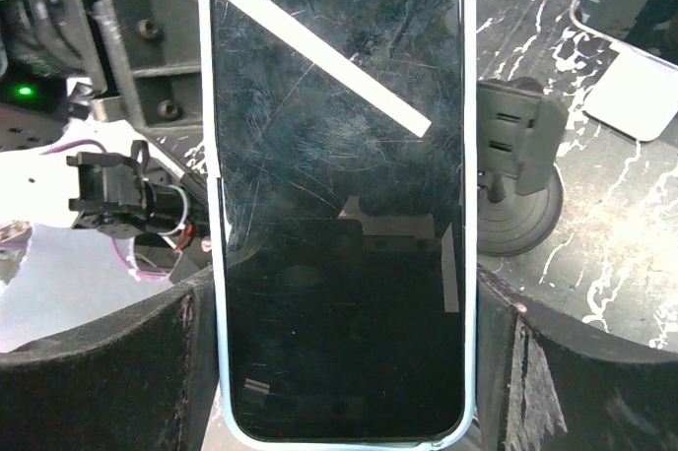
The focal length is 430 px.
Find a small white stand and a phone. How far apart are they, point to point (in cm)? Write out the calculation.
Small white stand: pixel (638, 96), depth ≈ 36.6 cm
Phone: pixel (339, 57), depth ≈ 10.9 cm
Difference in the image plane ≈ 24.8 cm
Depth difference = 36.6 − 10.9 = 25.7 cm
Straight-line distance = √(difference in the image plane² + depth difference²) = √(24.8² + 25.7²) = 35.7 cm
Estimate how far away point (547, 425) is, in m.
0.076
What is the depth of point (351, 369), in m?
0.117
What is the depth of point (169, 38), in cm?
15.5
